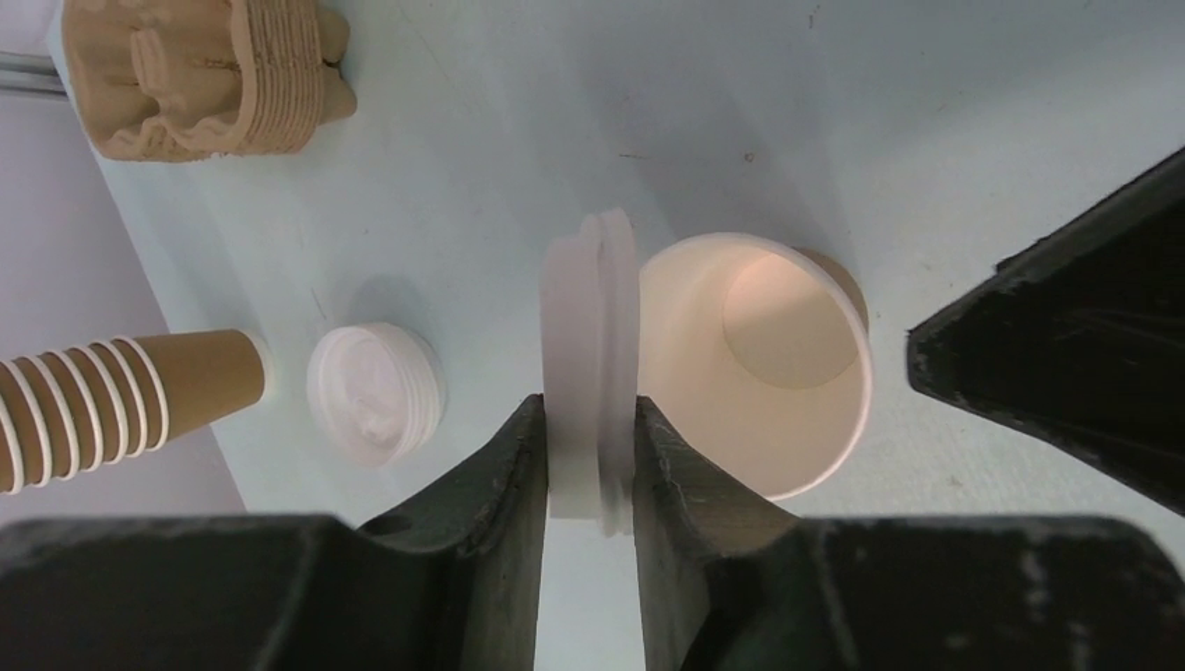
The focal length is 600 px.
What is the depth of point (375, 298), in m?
0.416
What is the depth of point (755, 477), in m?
0.200
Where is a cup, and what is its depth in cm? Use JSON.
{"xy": [755, 359], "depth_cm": 28.2}
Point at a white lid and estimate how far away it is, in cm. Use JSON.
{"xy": [376, 383], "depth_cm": 38.6}
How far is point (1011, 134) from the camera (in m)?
0.213
